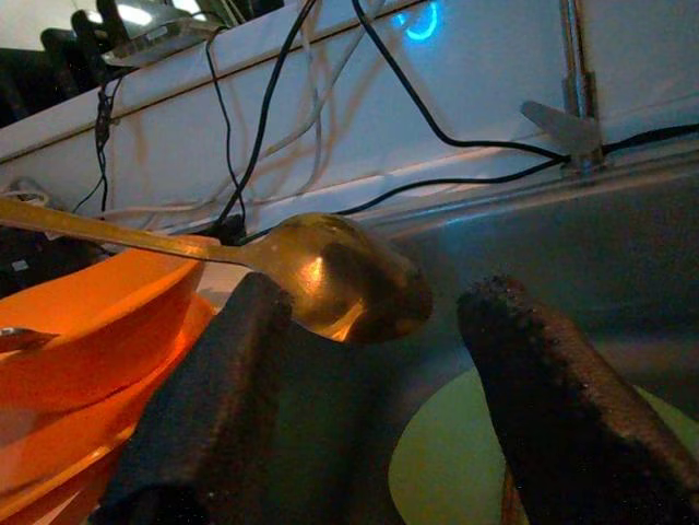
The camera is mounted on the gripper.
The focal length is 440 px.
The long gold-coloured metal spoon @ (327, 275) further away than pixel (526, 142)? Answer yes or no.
no
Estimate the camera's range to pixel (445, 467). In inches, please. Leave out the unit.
13.4
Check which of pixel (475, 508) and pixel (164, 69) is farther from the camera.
pixel (164, 69)
